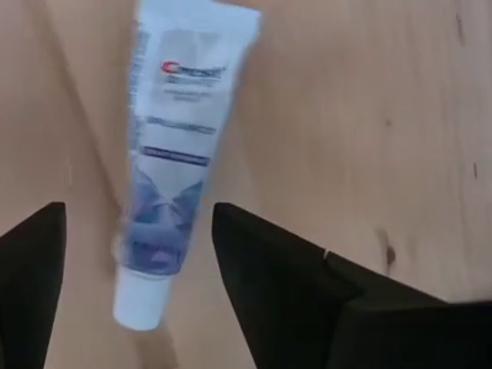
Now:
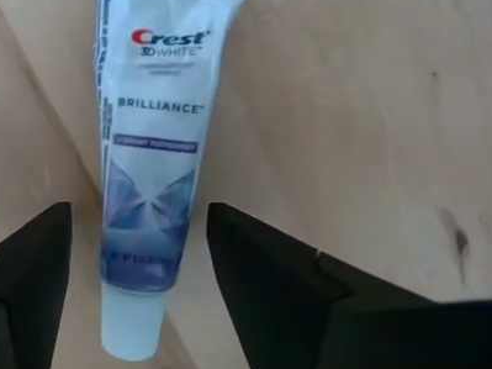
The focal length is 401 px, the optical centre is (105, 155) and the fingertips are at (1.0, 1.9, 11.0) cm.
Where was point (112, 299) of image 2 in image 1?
[127, 279]
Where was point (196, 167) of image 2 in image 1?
[205, 177]
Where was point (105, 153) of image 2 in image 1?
[132, 161]
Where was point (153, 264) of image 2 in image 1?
[161, 253]
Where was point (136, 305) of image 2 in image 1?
[145, 285]
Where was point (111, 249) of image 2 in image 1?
[133, 239]
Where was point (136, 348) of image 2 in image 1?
[142, 320]
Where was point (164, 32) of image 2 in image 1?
[188, 65]
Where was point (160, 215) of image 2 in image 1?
[175, 214]
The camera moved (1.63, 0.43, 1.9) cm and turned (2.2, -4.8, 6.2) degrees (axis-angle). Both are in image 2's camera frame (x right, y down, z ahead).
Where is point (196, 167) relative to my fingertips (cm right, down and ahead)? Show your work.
In image 1: (205, 177)
Lens distortion: small
With the camera's turn undone = (205, 177) rotated by (-2.2, 4.8, -6.2) degrees = (244, 180)
Disparity in x = 244 - 196 = 48 px
Pixels from centre = 244 - 105 = 139 px
Depth = (focal length * move right - pixels from centre * move ahead) / disparity = (401 * 1.63 - 139 * 1.9) / 48 = (653.63 - 264.1) / 48 = 389.53 / 48 = 8.1 cm
Right of the camera = (x - centre x) * depth / focal length = (196 - 105) * 8.1 / 401 = 1.8 cm
Down from the camera = (y - centre y) * depth / focal length = (167 - 155) * 8.1 / 401 = 0.2 cm
Offset = (right, down, depth) - fingertips = (1.8, 0.2, 8.1) - (1.0, 1.9, 11.0) = (0.8, -1.7, -2.9) cm
Between the fingers? no
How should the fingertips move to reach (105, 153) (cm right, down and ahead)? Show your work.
In image 1: (132, 161)
Lens distortion: small
With the camera's turn undone = (132, 161) rotated by (-2.2, 4.8, -6.2) degrees = (167, 172)
Disparity in x = 167 - 105 = 62 px
Pixels from centre = 167 - 105 = 62 px
Depth = (focal length * move right - pixels from centre * move ahead) / disparity = (401 * 1.63 - 62 * 1.9) / 62 = (653.63 - 117.8) / 62 = 535.83 / 62 = 8.6 cm
Right of the camera = (x - centre x) * depth / focal length = (105 - 105) * 8.6 / 401 = 0.0 cm
Down from the camera = (y - centre y) * depth / focal length = (153 - 155) * 8.6 / 401 = 0.0 cm
Offset = (right, down, depth) - fingertips = (0.0, 0.0, 8.6) - (1.0, 1.9, 11.0) = (-1.0, -1.9, -2.4) cm
Between the fingers? no
